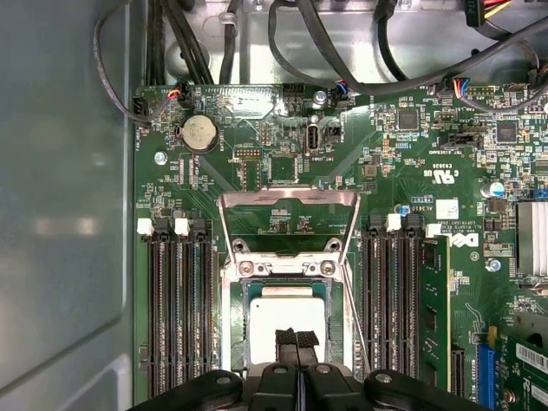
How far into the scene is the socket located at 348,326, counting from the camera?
Roughly 0.197 meters from the viewpoint.
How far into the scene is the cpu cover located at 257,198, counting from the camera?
Roughly 0.199 meters from the viewpoint.
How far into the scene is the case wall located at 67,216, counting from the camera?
Roughly 0.144 meters from the viewpoint.
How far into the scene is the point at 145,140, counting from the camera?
Roughly 0.204 meters from the viewpoint.
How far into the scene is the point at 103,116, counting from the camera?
Roughly 0.175 meters from the viewpoint.
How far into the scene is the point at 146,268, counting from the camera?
Roughly 0.199 meters from the viewpoint.
